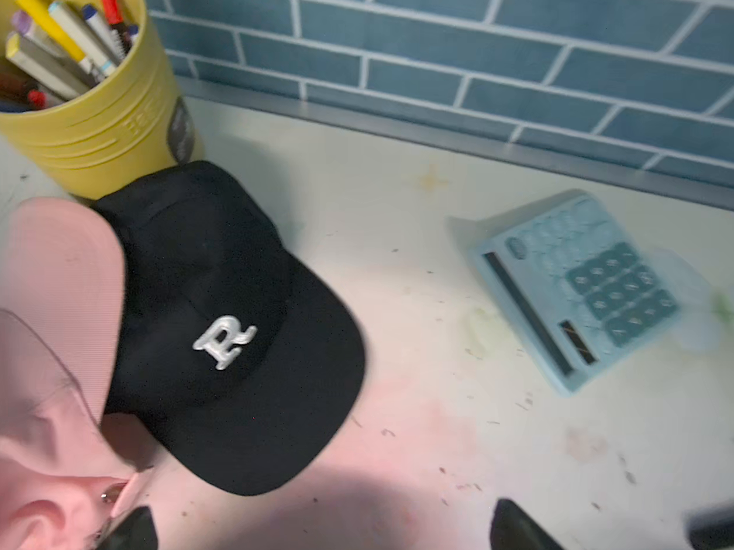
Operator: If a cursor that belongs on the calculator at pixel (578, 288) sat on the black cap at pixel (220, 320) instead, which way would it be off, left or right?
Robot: Left.
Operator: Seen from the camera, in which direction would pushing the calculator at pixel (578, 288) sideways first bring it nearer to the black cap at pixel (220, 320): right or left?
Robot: Left.
